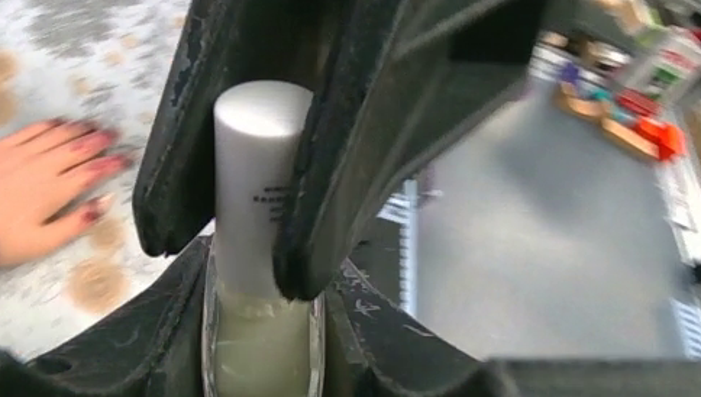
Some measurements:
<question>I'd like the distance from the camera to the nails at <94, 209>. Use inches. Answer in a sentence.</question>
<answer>The depth is 17.4 inches.</answer>
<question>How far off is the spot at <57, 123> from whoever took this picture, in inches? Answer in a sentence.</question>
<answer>The depth is 17.7 inches.</answer>
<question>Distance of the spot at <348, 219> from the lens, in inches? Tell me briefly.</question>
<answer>Approximately 3.5 inches.</answer>
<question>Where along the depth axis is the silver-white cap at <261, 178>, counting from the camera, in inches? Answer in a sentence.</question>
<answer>Its depth is about 3.3 inches.</answer>
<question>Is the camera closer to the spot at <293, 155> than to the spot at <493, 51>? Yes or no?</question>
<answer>Yes.</answer>
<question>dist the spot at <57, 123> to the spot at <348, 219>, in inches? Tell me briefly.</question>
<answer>roughly 16.9 inches</answer>
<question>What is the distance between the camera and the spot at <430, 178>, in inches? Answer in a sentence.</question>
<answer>Its depth is about 25.5 inches.</answer>
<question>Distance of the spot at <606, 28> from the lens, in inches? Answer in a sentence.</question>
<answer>It's roughly 38.9 inches from the lens.</answer>
